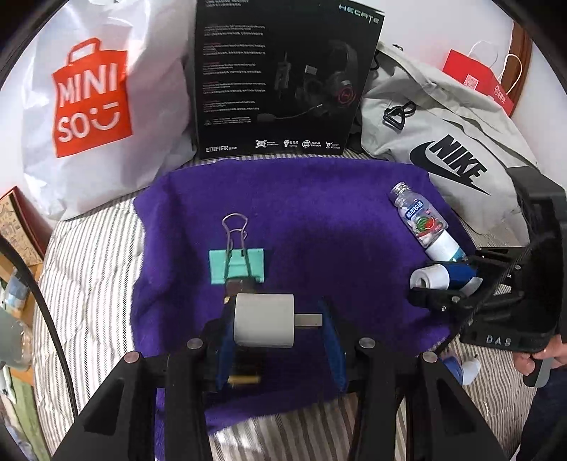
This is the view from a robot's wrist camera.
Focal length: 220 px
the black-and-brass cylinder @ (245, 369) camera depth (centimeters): 12
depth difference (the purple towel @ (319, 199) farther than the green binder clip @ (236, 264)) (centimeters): 7
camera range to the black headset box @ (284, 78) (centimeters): 19
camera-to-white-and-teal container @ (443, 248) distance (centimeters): 19
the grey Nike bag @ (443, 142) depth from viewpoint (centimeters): 21
